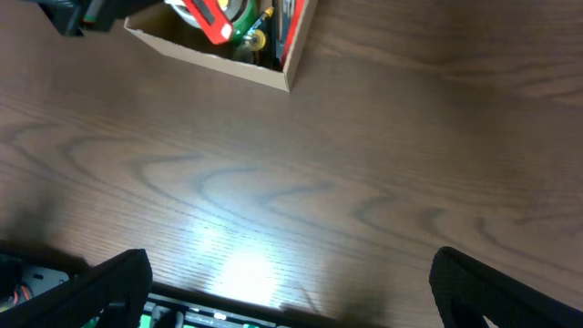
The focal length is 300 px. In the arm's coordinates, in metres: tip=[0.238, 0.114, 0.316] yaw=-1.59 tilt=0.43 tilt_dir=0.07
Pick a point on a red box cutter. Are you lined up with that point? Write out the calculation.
Red box cutter: at (219, 30)
Going straight down, the gripper lands at: (298, 186)
Offset right in the image ≈ -0.067 m
Offset up in the image ≈ 0.147 m
Image right, in the arm's axes = (cos(yaw), sin(yaw)) = (cos(-1.59), sin(-1.59)) = (-0.019, -1.000)
Image up, in the arm's axes = (-sin(yaw), cos(yaw)) = (1.000, -0.019)
Move = offset right × image right + offset up × image up = -0.067 × (-0.019, -1.000) + 0.147 × (1.000, -0.019) = (0.148, 0.064) m
Goal = tip + move = (0.238, 0.114) + (0.148, 0.064) = (0.386, 0.178) m
Length of the move = √(0.148² + 0.064²) = 0.161 m
Lined up (within 0.02 m)? 0.161 ≥ 0.02, so no
